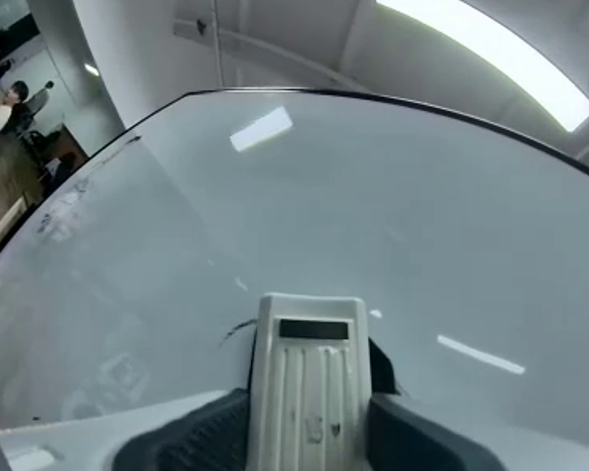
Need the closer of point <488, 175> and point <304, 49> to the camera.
point <488, 175>
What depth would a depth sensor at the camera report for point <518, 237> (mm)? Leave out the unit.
154
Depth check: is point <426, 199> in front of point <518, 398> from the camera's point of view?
no
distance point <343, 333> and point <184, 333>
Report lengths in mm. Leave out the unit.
119
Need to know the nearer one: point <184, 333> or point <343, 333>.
point <343, 333>
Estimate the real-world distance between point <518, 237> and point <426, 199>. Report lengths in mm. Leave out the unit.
86
